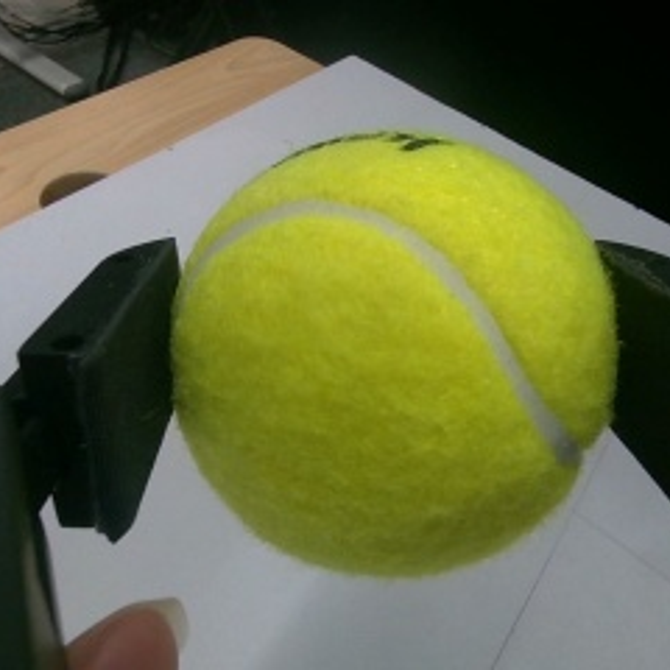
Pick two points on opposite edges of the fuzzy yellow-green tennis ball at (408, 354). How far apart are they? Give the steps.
True size ≈ 6.8 cm
Endpoints: (174, 354), (615, 354)
Size in pixels = 615 − 174 = 441 px
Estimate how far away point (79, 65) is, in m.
1.633
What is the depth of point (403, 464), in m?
0.081
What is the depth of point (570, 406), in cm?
8.5
